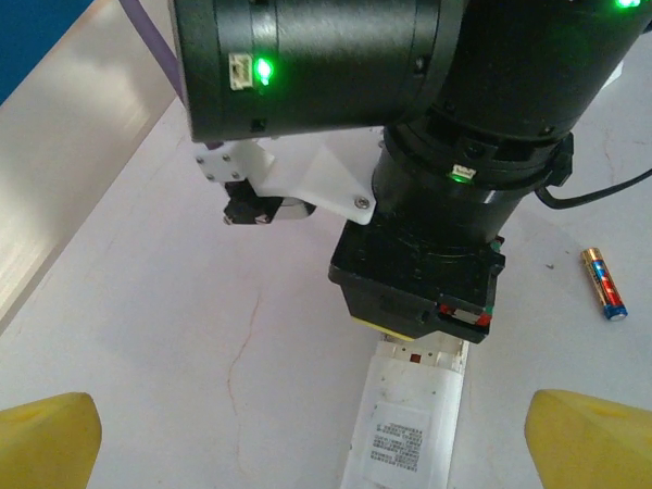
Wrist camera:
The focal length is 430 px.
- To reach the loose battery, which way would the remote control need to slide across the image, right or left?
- right
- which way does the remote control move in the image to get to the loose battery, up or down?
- up
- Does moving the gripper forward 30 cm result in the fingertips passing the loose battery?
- yes
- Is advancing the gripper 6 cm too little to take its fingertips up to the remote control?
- yes
